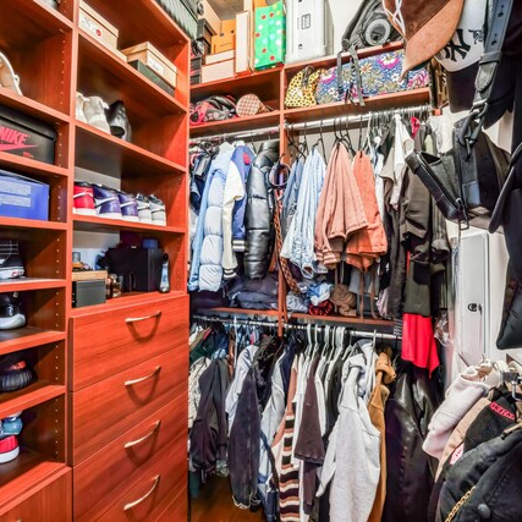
At full length, the clothes rod seen at x=358, y=117 measures close to 80 cm.
A ruler laid along the patterned handbag seen at x=371, y=78 would read about 57 cm.
Along the camera's viewing axis, the clothes rod seen at x=358, y=117 is 213 cm out.
